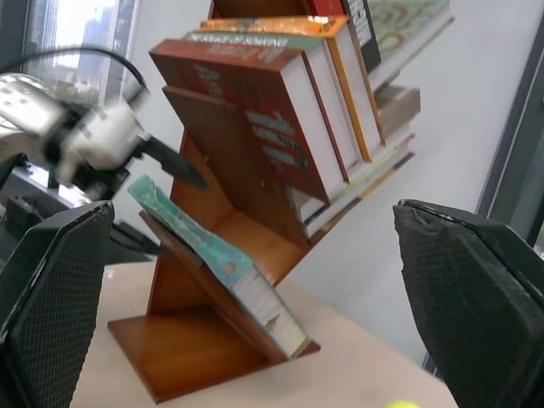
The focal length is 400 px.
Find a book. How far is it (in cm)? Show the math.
Position in the image: (231, 265)
Edge pixels: (212, 272), (237, 249)
Span in the image = sqrt((237 - 212)**2 + (272 - 249)**2) = 34 px
Actual span ~ 3.1 cm
Distance from the camera = focal length * actual span / span in the image = 400 * 3.1 / 34 = 36.5 cm
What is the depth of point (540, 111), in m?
0.687
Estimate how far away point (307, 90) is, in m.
0.339
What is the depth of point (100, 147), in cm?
34.8
